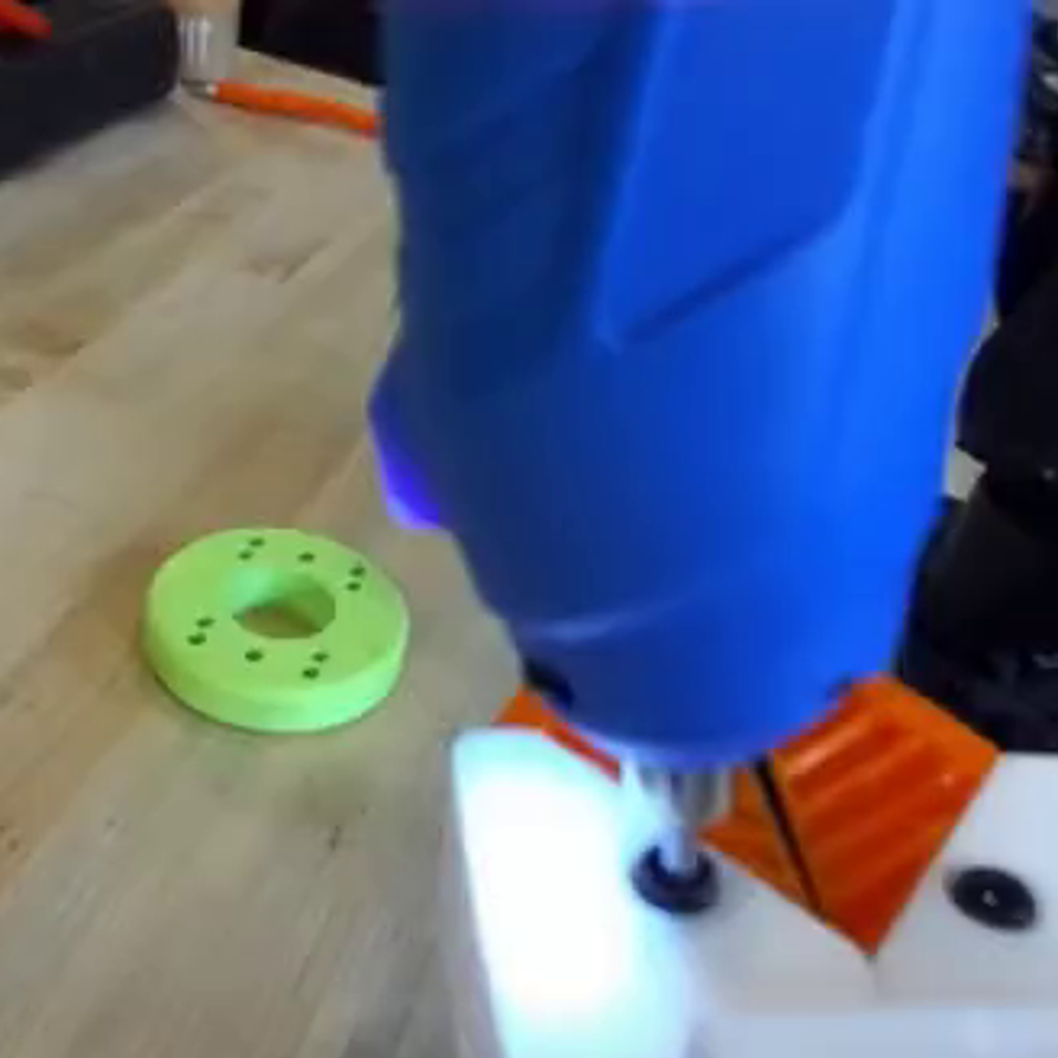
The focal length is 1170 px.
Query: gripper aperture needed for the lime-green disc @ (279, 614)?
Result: Just about 8.4 cm.
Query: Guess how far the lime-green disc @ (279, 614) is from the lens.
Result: About 40.5 cm.
